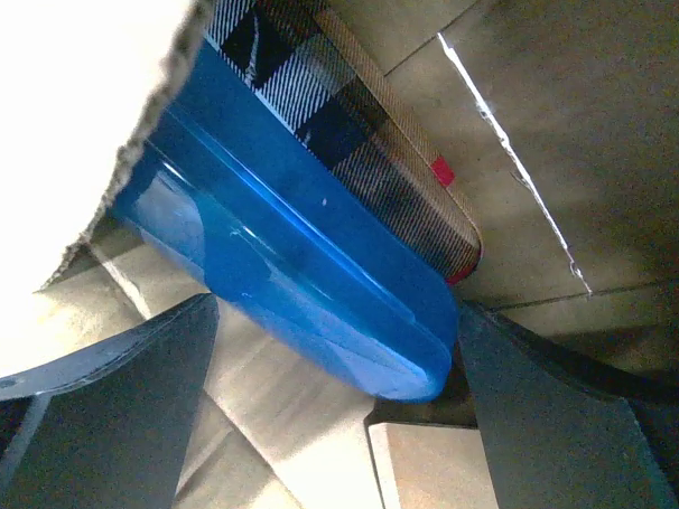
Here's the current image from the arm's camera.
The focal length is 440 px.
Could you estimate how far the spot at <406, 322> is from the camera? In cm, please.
13.3
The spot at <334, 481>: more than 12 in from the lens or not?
No.
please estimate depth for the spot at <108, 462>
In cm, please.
8.3
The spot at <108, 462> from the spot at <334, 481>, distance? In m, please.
0.112
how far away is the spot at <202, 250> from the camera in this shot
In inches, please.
5.1
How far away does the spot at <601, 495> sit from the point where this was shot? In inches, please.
2.7
